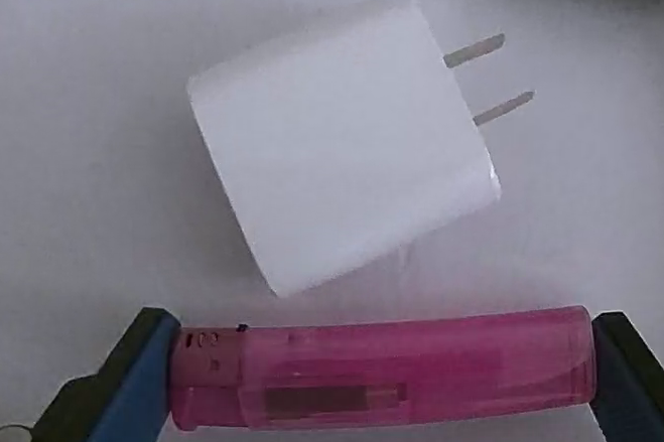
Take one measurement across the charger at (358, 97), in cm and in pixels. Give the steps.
True span: about 4.0 cm
Edges: (322, 17), (420, 235)
Apparent span = sqrt((420 - 322)^2 + (235 - 17)^2) = 239 px
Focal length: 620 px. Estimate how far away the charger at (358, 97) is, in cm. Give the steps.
Depth = focal length * true span / apparent span = 620 * 4.0 / 239 = 10.4 cm
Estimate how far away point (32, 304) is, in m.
0.122
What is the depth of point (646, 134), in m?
0.130
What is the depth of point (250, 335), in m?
0.110
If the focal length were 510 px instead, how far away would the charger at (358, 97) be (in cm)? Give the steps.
Depth = focal length * true span / apparent span = 510 * 4.0 / 239 = 8.5 cm
